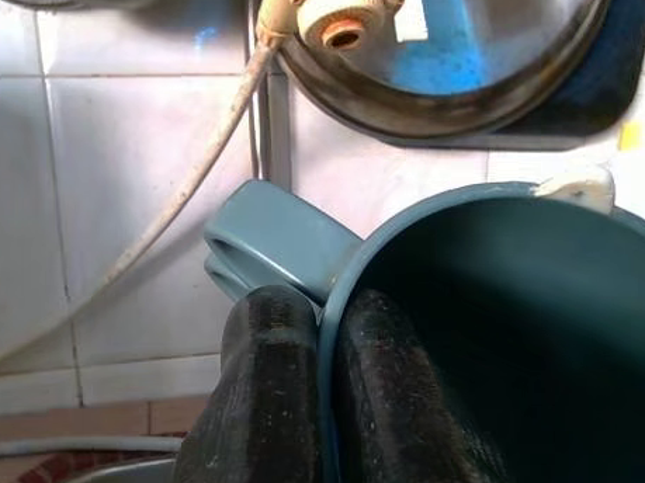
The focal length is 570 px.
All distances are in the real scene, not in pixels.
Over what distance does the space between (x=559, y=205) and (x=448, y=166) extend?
46.1 cm

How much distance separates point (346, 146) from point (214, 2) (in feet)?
0.518

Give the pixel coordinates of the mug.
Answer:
(523,402)

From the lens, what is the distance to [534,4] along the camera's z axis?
425mm

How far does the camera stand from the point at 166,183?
45.6 centimetres

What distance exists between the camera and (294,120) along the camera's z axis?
48.1cm

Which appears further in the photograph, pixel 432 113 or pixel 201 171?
pixel 432 113

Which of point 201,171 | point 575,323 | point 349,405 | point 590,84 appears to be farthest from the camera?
point 590,84

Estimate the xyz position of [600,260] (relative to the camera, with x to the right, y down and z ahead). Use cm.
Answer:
(4.3, 0.3, 9.1)

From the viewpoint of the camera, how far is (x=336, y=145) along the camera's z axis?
0.496 meters

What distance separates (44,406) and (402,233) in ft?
1.520

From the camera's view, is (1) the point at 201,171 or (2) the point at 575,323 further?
(1) the point at 201,171

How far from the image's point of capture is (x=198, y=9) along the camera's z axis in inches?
17.33

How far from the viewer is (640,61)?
516 mm

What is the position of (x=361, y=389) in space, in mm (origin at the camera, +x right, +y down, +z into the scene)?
(4, 16, 61)

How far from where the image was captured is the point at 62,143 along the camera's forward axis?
16.84 inches

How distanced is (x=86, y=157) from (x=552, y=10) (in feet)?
1.192

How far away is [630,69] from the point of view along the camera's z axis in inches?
20.23
